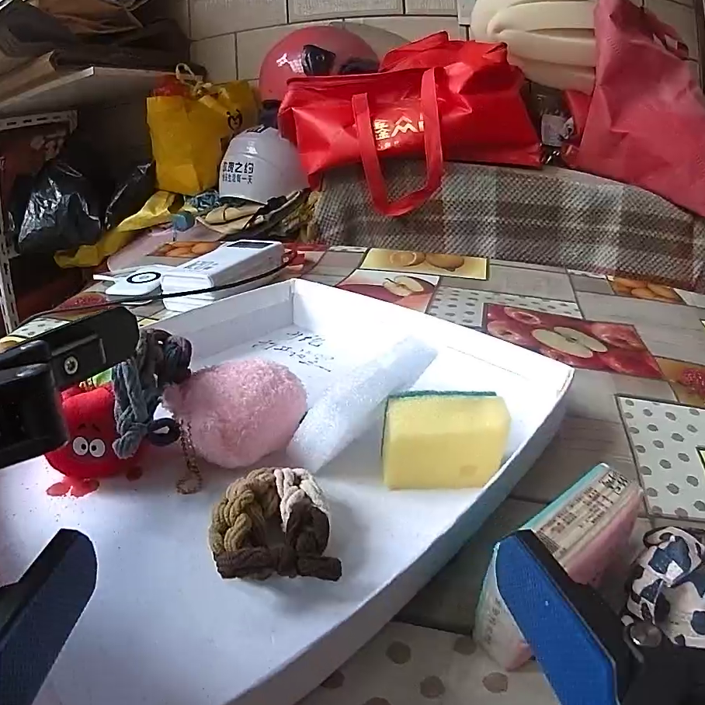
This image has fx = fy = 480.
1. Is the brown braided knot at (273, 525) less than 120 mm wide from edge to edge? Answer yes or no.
Yes
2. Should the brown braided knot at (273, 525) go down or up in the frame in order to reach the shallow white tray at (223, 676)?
Down
